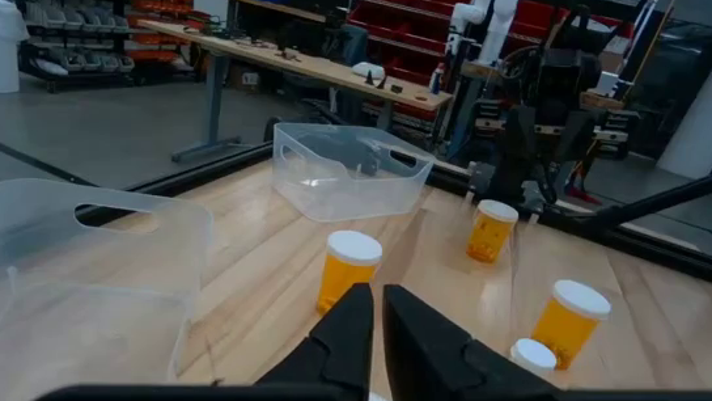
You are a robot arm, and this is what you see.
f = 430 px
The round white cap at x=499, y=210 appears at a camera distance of 497 millimeters.
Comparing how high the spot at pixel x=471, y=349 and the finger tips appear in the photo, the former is lower.
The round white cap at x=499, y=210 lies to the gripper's right.
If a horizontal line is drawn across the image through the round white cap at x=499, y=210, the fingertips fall below it.
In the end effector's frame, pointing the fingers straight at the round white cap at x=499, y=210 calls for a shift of 171 millimeters to the right and 88 millimeters down.
